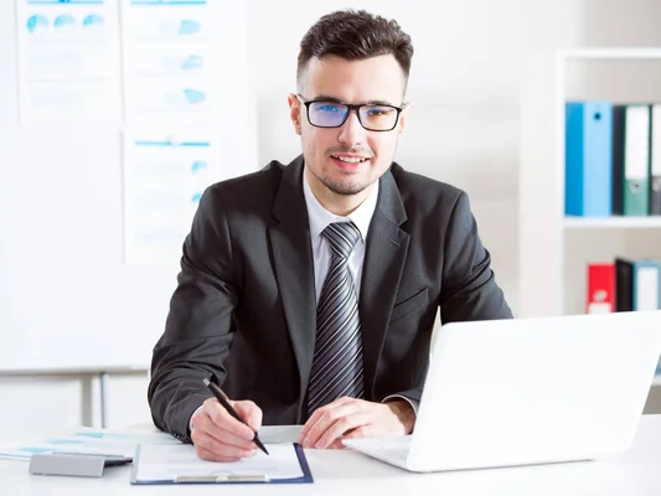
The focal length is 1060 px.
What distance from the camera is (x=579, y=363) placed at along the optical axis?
136cm

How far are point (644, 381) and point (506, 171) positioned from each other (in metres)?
2.06

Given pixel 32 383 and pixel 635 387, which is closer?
pixel 635 387

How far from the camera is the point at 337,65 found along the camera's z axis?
1870 mm

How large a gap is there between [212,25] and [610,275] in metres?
1.39

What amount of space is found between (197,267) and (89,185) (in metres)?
1.18

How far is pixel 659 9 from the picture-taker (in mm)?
3471

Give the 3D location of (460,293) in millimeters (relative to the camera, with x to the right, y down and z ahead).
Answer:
(245, 85, 1995)

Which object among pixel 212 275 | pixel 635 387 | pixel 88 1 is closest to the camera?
pixel 635 387

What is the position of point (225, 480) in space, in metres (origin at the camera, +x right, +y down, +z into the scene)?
(-0.13, 0.29, 1.33)

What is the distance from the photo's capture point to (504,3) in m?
3.39

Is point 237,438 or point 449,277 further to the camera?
point 449,277

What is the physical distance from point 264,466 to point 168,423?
0.29m

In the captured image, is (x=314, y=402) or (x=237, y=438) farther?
(x=314, y=402)

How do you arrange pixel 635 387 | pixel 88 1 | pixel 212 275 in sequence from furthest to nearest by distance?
1. pixel 88 1
2. pixel 212 275
3. pixel 635 387

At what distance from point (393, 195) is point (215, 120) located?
1134mm

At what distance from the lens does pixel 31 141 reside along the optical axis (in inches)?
118

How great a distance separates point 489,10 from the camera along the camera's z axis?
11.1ft

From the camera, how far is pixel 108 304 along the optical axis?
9.97 ft

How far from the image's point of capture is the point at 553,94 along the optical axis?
3.05 metres

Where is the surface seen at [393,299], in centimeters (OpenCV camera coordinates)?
(12, 9, 193)

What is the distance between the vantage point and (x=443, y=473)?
1375mm

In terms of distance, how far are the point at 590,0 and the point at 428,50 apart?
0.56 m
